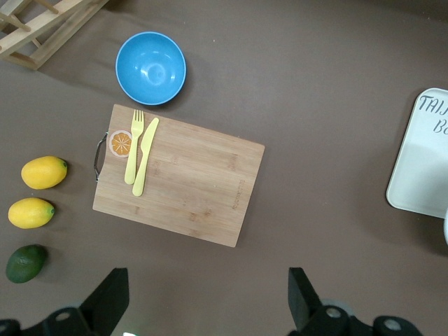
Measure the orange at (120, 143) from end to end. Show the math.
Physical size ≈ 5.6 cm
Endpoints: (120, 130), (120, 157)
Size in the image = 157 − 130 = 27 px
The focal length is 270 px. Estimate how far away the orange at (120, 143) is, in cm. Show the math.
Distance from the camera = focal length × physical size / size in the image = 270 × 5.6 / 27 = 56.0 cm
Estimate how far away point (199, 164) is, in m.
0.58
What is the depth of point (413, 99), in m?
0.57
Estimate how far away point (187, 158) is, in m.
0.58
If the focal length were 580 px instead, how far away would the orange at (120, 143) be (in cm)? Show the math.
Distance from the camera = focal length × physical size / size in the image = 580 × 5.6 / 27 = 120.3 cm
